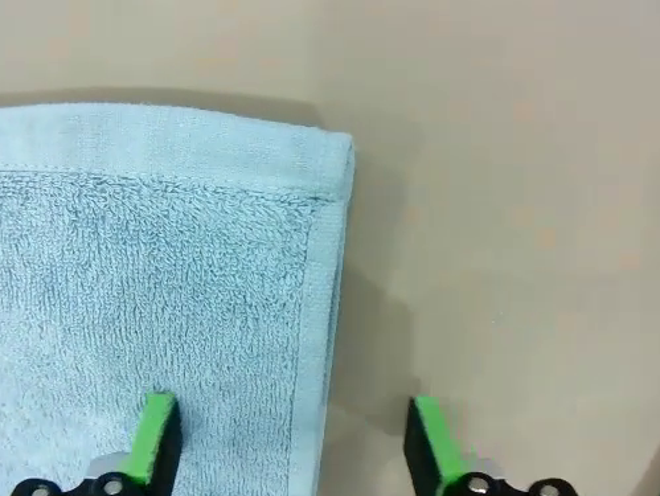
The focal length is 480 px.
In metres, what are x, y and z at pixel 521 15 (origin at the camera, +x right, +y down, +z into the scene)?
(0.055, -0.066, 0.119)

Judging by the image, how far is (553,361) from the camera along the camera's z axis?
0.152 m

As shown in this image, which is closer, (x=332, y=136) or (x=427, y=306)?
(x=332, y=136)

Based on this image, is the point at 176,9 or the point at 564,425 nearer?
the point at 176,9

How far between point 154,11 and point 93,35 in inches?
0.74

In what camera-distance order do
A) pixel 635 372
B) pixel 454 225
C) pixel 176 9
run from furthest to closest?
pixel 635 372 → pixel 454 225 → pixel 176 9

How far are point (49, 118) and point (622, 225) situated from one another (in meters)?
0.178

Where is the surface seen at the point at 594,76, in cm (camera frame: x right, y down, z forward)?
(8.1, -5.2, 12.5)

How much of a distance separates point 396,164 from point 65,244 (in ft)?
0.317

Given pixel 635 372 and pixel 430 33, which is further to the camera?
pixel 635 372

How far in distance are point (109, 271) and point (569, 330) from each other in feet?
0.485

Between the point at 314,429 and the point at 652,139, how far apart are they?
145 millimetres

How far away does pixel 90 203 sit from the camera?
12.1 centimetres

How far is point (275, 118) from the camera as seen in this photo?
0.407ft

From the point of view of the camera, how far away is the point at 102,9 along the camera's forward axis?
11.1 centimetres

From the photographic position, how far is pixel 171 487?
4.16 inches

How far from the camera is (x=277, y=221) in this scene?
124 millimetres

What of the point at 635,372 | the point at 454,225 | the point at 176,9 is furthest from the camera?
the point at 635,372

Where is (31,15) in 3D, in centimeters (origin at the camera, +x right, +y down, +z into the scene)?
(-8.6, -6.9, 10.9)

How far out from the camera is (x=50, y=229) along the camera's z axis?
0.122m

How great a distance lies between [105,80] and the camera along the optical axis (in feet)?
0.385

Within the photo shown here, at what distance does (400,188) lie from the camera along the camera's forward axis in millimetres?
131

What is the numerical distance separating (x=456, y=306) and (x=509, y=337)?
0.077 ft
